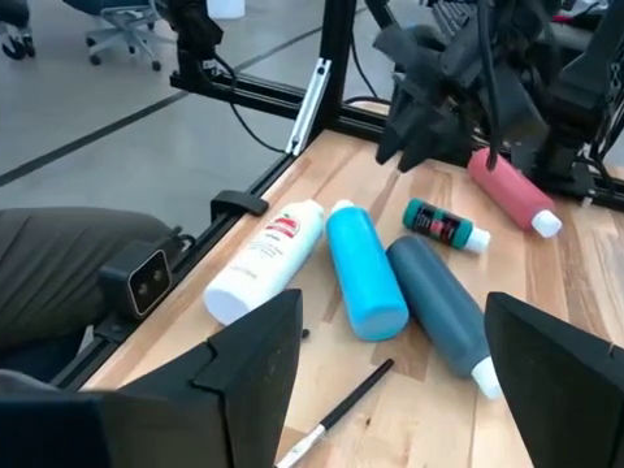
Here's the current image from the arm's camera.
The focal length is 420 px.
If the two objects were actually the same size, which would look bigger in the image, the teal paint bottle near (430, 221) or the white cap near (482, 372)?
the white cap
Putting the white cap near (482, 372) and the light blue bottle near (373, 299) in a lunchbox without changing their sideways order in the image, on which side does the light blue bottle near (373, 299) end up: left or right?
left
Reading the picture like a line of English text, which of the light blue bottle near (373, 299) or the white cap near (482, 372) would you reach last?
the white cap
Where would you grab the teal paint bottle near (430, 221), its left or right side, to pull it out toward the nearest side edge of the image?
right
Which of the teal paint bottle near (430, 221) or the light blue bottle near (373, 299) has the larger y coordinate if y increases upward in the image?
the teal paint bottle
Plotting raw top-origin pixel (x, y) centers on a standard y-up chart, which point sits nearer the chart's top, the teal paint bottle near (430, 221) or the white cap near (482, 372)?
the white cap
